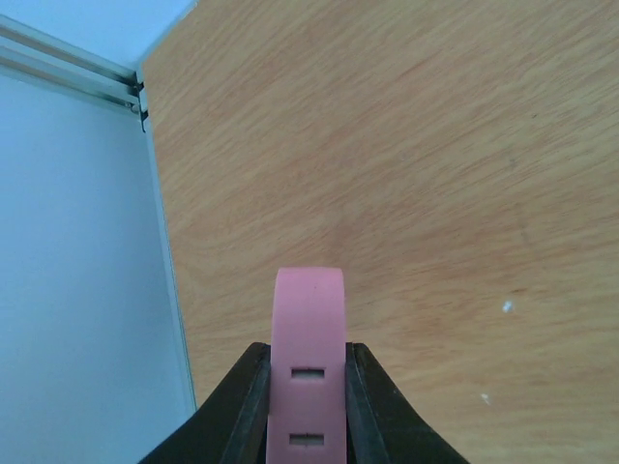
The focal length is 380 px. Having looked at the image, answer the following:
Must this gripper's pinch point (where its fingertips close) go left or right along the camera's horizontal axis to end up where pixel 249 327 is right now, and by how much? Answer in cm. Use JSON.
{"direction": "left", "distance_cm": 3.3}

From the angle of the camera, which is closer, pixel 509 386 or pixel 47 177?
pixel 509 386

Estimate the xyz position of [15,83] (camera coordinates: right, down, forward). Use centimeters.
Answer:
(-21.3, -10.7, 27.5)

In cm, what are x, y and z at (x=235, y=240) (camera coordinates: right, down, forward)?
(-4.2, 0.6, 22.2)

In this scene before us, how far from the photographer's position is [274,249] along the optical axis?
204 millimetres

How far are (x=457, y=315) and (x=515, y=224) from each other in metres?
0.04

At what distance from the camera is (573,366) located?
0.405 feet

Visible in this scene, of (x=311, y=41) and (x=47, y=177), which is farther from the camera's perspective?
(x=47, y=177)

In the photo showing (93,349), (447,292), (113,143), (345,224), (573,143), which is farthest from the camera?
(113,143)

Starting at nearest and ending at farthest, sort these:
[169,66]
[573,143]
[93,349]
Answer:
[573,143] < [93,349] < [169,66]

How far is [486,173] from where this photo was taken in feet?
0.47

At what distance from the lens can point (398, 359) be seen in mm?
159

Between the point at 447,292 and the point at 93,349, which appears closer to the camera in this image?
the point at 447,292

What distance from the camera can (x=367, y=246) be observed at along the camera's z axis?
0.563 ft

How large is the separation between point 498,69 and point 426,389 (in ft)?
0.42

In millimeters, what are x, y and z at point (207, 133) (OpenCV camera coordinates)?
(-64, -62, 246)

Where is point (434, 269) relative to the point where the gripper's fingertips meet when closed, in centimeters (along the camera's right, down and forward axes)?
(5.1, -1.8, 5.7)

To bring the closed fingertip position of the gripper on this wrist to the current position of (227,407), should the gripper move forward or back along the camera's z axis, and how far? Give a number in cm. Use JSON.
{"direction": "back", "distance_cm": 3.3}

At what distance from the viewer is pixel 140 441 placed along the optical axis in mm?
259

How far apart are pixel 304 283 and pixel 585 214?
10.1 cm

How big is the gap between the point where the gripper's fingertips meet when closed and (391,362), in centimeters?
7.8

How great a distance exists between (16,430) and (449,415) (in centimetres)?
23.3

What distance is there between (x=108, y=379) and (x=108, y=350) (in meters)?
0.02

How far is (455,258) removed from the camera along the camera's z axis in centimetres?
14.8

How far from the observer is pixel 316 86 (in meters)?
0.20

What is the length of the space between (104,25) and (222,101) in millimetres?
133

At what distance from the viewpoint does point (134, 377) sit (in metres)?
0.27
